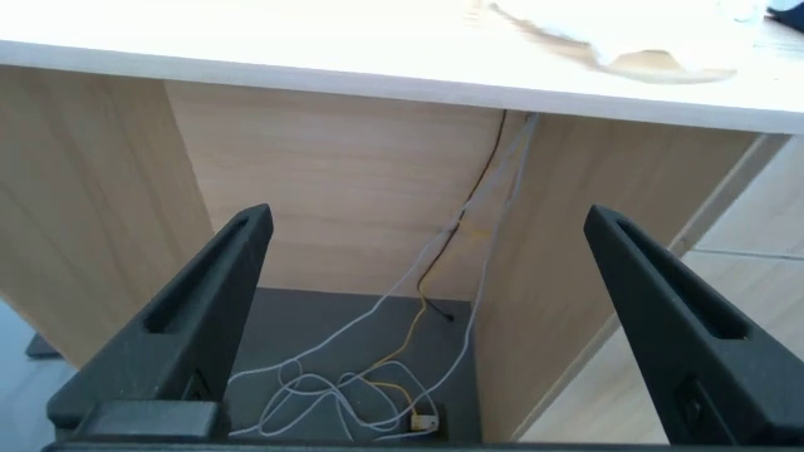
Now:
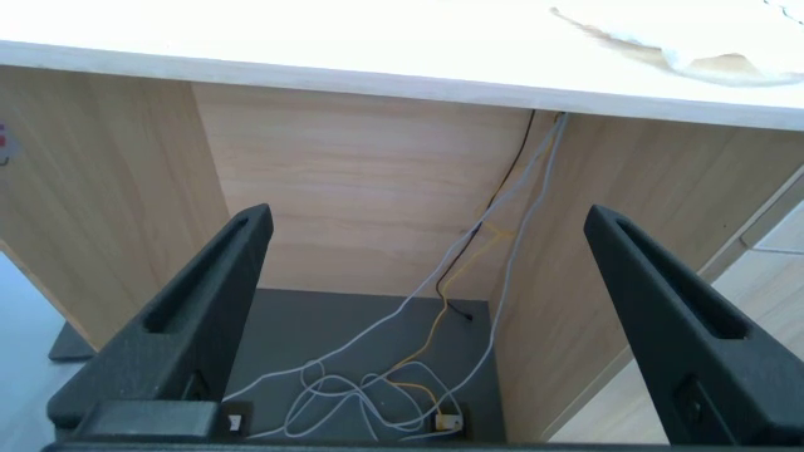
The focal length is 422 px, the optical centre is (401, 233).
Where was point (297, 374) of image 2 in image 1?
[273, 373]
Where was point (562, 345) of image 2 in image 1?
[530, 346]
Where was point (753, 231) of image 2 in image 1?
[693, 232]
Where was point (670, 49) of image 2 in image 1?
[595, 44]
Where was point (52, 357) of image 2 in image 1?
[29, 353]
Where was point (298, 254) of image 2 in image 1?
[277, 252]
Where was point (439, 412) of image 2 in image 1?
[414, 412]
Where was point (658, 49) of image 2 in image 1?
[587, 44]
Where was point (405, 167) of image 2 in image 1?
[379, 166]
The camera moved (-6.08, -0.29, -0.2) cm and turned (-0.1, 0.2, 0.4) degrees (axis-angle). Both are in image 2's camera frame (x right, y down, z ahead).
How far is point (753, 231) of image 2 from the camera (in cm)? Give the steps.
Same point in image 1: (693, 232)
Lens distortion: small
With the camera's turn undone = (693, 232) rotated by (0.1, -0.2, -0.4) degrees = (691, 229)
Disparity in x = 691 - 753 = -62 px
Pixels from centre = 691 - 401 = 290 px
Depth = (focal length * move right - pixels from centre * move ahead) / disparity = (422 * (-6.08) - 290 * (-0.2)) / (-62) = (-2565.76 - (-58)) / (-62) = -2507.76 / (-62) = 40.4 cm
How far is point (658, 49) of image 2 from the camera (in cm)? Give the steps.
Same point in image 1: (587, 44)
Lens distortion: small
With the camera's turn undone = (587, 44) rotated by (0.1, -0.2, -0.4) degrees = (584, 42)
Disparity in x = 584 - 658 = -74 px
Pixels from centre = 584 - 401 = 183 px
Depth = (focal length * move right - pixels from centre * move ahead) / disparity = (422 * (-6.08) - 183 * (-0.2)) / (-74) = (-2565.76 - (-36.6)) / (-74) = -2529.16 / (-74) = 34.2 cm
